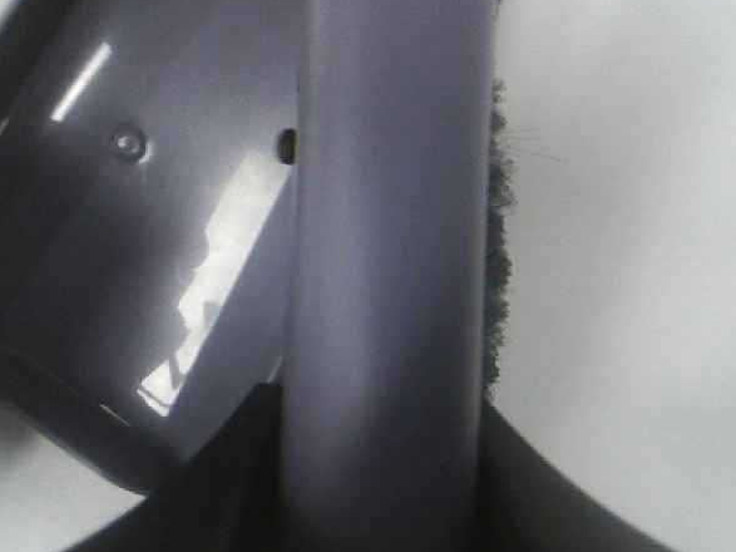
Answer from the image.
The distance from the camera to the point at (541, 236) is 16.9 centimeters.
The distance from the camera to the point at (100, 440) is 17.4 centimeters.
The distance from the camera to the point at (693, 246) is 17.0 centimeters.
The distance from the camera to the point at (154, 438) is 17.7 centimeters.
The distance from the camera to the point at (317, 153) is 9.3 centimeters.
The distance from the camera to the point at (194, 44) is 16.1 centimeters.
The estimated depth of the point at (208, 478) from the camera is 8.3 centimeters.
